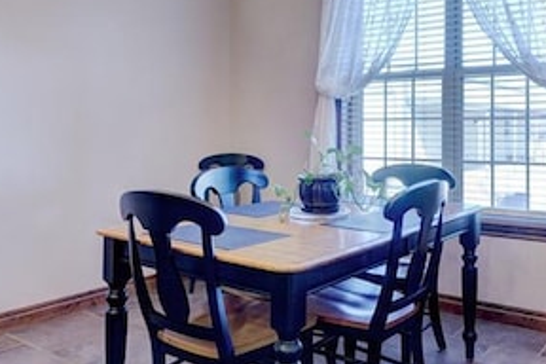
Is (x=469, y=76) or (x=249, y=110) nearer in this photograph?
(x=469, y=76)

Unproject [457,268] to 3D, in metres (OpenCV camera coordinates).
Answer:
(1.12, 0.51, 3.50)

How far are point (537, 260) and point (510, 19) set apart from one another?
1.34 metres

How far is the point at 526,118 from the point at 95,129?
8.67ft

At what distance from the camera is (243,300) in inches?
96.0

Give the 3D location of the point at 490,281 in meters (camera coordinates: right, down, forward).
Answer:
(1.27, 0.58, 3.37)

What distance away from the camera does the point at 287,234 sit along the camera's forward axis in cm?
227

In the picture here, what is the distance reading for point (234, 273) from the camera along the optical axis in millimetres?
1868

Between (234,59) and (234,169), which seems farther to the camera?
(234,59)

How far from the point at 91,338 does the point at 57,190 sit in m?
0.93

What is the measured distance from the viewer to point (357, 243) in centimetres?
204

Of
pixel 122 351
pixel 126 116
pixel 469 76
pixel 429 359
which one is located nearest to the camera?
pixel 122 351

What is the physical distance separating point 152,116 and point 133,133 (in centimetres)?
19

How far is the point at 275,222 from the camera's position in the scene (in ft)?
8.28

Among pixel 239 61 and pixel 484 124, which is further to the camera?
pixel 239 61

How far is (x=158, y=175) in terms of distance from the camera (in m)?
4.25

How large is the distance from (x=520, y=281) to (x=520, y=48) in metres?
1.31

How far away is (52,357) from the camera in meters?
3.11

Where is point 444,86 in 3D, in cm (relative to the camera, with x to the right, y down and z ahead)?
(107, -60, 352)

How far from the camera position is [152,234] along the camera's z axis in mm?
1842

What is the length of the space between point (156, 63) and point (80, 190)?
1009 mm

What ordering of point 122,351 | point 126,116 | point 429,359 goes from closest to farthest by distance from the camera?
point 122,351, point 429,359, point 126,116

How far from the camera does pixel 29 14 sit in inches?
137
